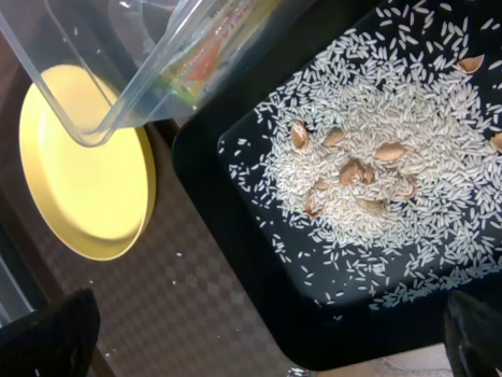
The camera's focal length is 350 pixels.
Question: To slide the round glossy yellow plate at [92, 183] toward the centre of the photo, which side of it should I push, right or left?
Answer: left

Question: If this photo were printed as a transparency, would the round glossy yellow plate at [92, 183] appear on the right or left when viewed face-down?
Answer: right

